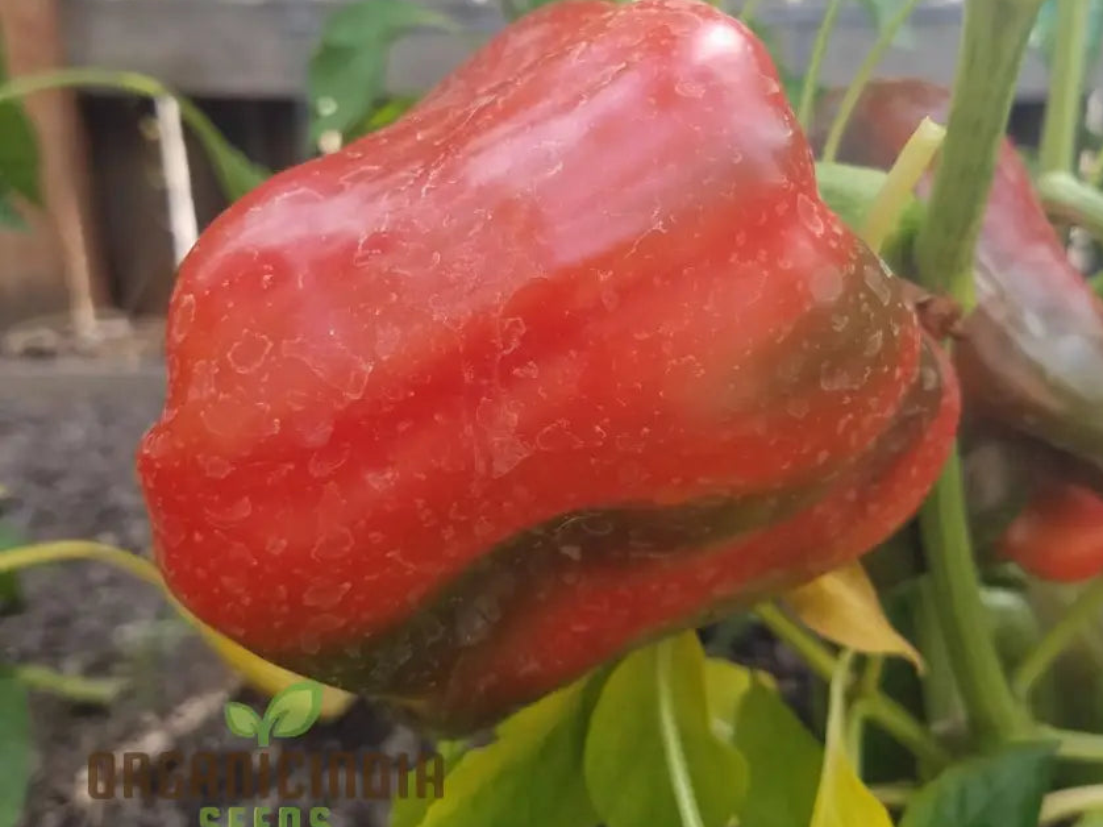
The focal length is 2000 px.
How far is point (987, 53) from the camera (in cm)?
26.8
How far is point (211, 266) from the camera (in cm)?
25.9
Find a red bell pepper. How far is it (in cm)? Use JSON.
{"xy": [533, 372], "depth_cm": 25.3}
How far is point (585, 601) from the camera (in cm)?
27.8
